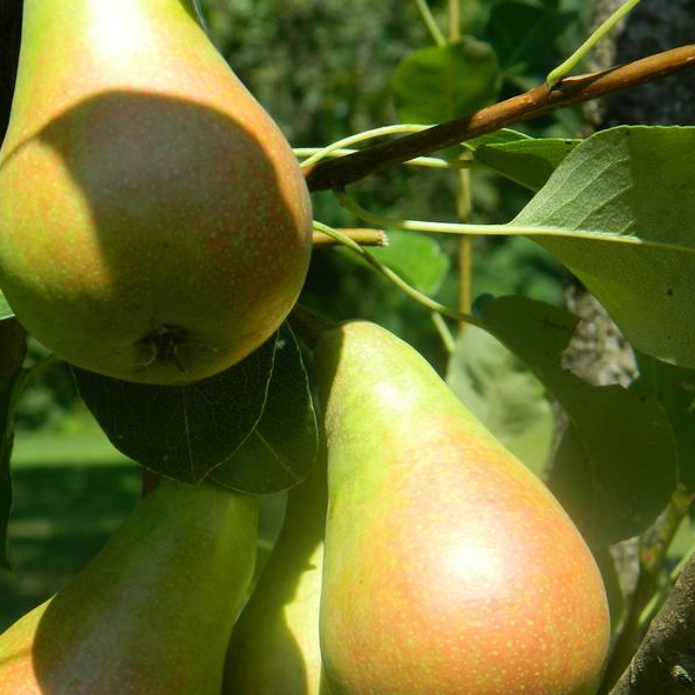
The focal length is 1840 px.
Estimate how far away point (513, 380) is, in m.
0.54
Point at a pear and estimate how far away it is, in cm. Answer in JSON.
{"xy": [445, 573], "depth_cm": 37.5}
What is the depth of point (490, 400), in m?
0.54
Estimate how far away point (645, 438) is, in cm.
45.8
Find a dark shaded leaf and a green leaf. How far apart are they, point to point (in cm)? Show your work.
Dark shaded leaf: pixel (182, 414), depth ≈ 41.2 cm
Green leaf: pixel (597, 429), depth ≈ 46.0 cm
Difference across the image ≈ 10.4 cm
Depth difference = 46.0 - 41.2 = 4.8 cm
Total distance = sqrt(difference across the image^2 + depth difference^2) = sqrt(10.4^2 + 4.8^2) = 11.5 cm
